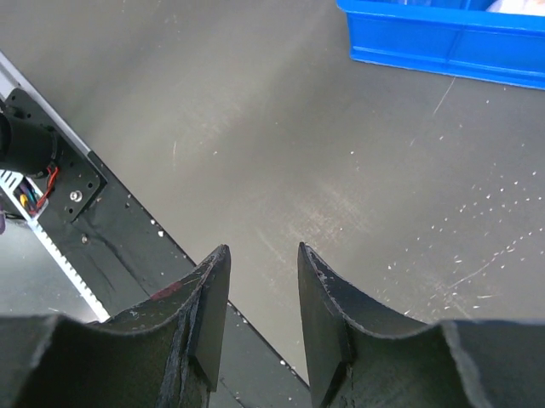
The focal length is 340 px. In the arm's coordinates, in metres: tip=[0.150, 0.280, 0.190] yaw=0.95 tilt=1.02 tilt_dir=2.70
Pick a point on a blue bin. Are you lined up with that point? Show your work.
Blue bin: at (449, 37)
Where the gripper would land, going straight down: (318, 250)
Gap right in the image ≈ 0.108 m
Gap up in the image ≈ 0.158 m
Image right, in the arm's axes = (cos(yaw), sin(yaw)) = (cos(0.95), sin(0.95)) = (0.582, 0.813)
Image up, in the arm's axes = (-sin(yaw), cos(yaw)) = (-0.813, 0.582)
Move = gap right × image right + gap up × image up = 0.108 × (0.582, 0.813) + 0.158 × (-0.813, 0.582) = (-0.066, 0.180) m
Goal = tip + move = (0.150, 0.280) + (-0.066, 0.180) = (0.084, 0.460) m
Length of the move = √((-0.066)² + 0.180²) = 0.192 m
Lined up (within 0.02 m)? 0.192 ≥ 0.02, so no
